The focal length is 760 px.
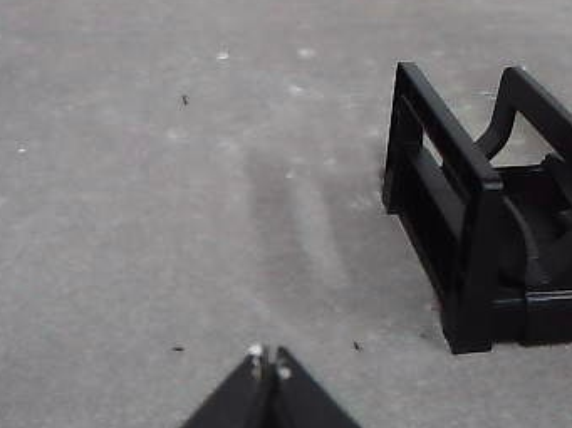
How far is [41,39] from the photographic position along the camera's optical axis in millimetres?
601

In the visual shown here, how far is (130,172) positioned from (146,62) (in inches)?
6.55

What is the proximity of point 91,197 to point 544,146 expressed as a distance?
265mm

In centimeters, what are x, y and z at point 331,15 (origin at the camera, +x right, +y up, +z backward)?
(3.9, 17.1, -66.1)

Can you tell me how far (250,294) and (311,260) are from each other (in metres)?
0.038

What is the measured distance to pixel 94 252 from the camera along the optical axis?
0.359 metres

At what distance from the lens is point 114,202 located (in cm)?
39.7

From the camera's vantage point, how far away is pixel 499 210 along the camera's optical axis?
0.273m

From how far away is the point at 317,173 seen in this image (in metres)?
0.427

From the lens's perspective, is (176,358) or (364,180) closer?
(176,358)

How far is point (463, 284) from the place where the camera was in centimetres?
29.5

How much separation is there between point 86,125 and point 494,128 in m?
0.248

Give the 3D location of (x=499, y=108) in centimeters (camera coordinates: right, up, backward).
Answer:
(10.4, 5.2, -37.5)

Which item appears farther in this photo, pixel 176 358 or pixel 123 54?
pixel 123 54

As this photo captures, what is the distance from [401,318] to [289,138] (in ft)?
0.566

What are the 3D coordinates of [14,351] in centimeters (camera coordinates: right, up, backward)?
(-10.8, -5.5, -30.2)

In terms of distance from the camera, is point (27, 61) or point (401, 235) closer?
point (401, 235)

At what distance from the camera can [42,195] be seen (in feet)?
1.321

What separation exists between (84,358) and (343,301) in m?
0.111

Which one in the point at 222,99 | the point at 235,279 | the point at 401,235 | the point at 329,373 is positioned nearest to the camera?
the point at 329,373

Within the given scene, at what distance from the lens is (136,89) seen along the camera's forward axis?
0.522 m

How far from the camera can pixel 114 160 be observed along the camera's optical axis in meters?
0.437

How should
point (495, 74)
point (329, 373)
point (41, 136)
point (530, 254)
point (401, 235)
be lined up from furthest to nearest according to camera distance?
point (495, 74)
point (41, 136)
point (401, 235)
point (530, 254)
point (329, 373)
